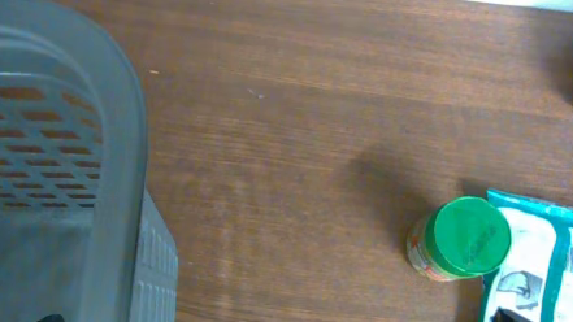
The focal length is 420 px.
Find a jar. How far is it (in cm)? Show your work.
Position in the image: (460, 236)
Edge pixels: (451, 203), (466, 278)
Apparent size = √((466 − 451)² + (278 − 203)²) = 76 px
Actual size ≈ 6.4 cm
Depth = focal length × actual size ÷ apparent size = 420 × 6.4 ÷ 76 = 35.4 cm
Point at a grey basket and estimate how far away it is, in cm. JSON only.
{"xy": [16, 234], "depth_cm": 41.3}
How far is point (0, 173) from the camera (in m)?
0.327
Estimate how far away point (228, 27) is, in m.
0.509
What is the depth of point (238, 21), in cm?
51.2
